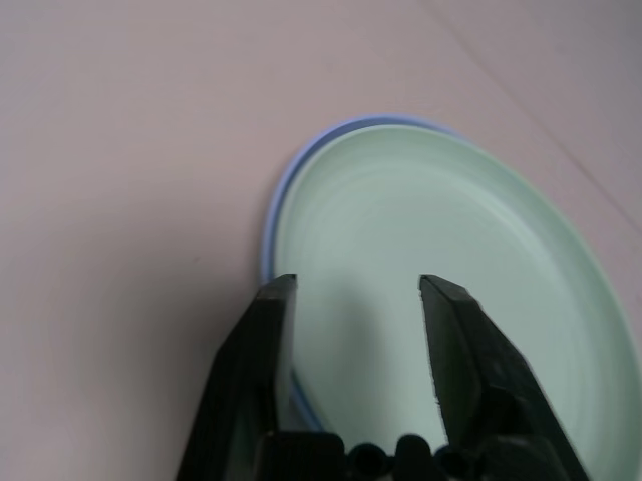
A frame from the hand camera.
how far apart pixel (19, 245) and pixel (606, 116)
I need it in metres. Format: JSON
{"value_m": 0.551}

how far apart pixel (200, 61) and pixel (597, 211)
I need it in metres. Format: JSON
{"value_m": 0.346}

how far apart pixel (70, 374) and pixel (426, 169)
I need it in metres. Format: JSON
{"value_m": 0.203}

